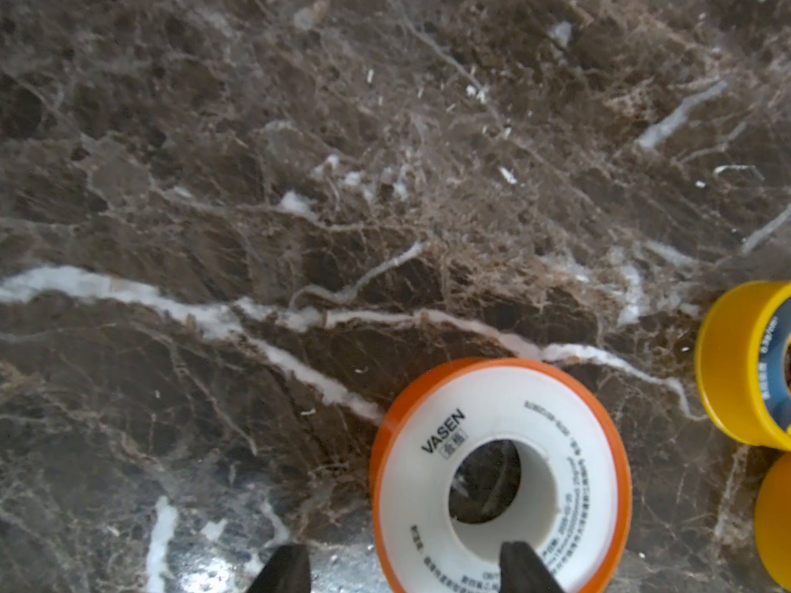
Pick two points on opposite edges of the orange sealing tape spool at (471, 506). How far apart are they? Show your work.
Actual size ≈ 7.3 cm
Edge pixels: (373, 506), (630, 506)
Apparent size = 630 - 373 = 257 px
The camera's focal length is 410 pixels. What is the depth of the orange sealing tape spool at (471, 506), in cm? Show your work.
Depth = focal length * actual size / apparent size = 410 * 7.3 / 257 = 11.6 cm
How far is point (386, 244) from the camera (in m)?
0.129
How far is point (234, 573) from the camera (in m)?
0.122
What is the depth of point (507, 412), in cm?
11.3
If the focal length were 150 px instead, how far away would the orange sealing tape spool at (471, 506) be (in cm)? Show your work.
Depth = focal length * actual size / apparent size = 150 * 7.3 / 257 = 4.3 cm
